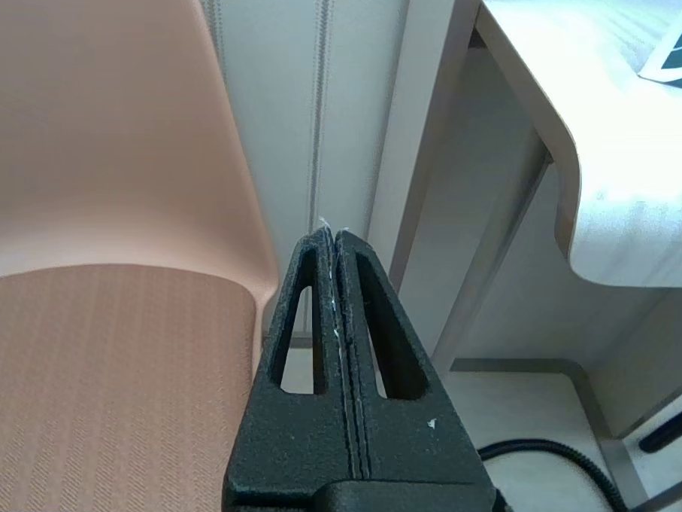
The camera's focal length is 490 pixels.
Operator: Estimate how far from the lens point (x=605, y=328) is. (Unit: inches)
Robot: 35.3 in.
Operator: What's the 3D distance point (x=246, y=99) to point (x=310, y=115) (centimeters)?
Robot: 7.9 cm.
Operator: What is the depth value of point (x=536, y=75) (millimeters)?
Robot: 272 mm.
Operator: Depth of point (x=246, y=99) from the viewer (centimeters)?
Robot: 56.5 cm.
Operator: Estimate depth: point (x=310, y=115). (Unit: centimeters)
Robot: 59.3 cm.
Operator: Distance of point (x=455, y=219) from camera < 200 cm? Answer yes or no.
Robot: Yes.
